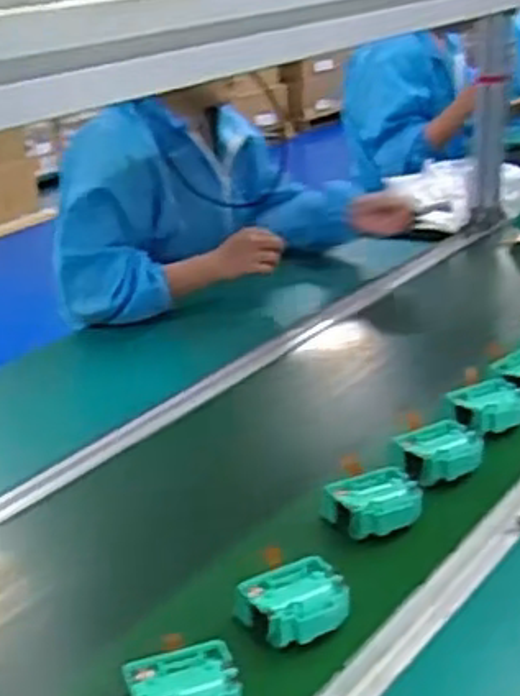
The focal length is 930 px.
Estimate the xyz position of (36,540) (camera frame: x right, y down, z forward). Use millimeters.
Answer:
(-528, 456, 2146)

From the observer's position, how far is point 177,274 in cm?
144.0

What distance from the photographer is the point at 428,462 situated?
0.93 metres

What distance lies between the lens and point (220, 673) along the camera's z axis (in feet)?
2.10

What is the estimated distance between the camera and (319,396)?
2.13m

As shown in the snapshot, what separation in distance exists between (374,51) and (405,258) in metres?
0.87

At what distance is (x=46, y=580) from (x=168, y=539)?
30.5cm

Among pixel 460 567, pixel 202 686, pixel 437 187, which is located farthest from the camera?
pixel 437 187

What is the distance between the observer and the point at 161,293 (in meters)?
1.42

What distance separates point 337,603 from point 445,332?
1384mm

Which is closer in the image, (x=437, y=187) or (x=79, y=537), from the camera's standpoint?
(x=437, y=187)

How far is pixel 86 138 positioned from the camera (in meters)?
1.44

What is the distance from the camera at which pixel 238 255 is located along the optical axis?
1474 mm

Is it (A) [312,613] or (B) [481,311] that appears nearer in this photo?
(A) [312,613]

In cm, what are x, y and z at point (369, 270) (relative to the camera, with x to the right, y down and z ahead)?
(18.7, -13.0, 164.5)

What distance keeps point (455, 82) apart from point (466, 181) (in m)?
0.68

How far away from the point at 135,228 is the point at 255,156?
30.9 cm

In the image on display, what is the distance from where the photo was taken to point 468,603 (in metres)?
0.76

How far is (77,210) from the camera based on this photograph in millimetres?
1434

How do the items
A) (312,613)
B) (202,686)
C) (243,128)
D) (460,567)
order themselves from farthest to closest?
(243,128)
(460,567)
(312,613)
(202,686)

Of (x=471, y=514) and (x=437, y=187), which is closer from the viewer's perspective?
(x=471, y=514)

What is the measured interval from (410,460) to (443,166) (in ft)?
3.89

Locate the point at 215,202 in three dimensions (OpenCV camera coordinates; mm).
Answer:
(-75, -237, 1579)
